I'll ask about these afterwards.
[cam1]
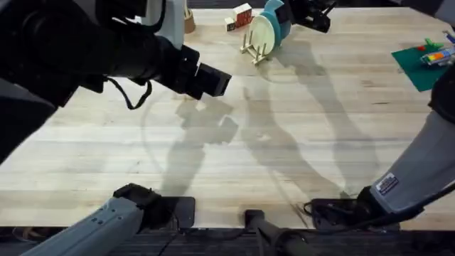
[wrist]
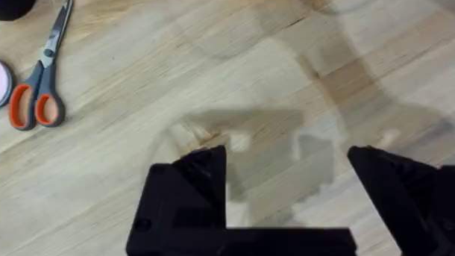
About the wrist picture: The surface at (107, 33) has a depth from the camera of 41.1 cm.
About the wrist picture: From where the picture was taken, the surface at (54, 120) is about 39.4 cm away.
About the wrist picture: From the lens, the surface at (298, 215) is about 39.2 cm away.
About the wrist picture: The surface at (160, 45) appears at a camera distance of 40.9 cm.
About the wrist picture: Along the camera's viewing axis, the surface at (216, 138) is 40.0 cm out.
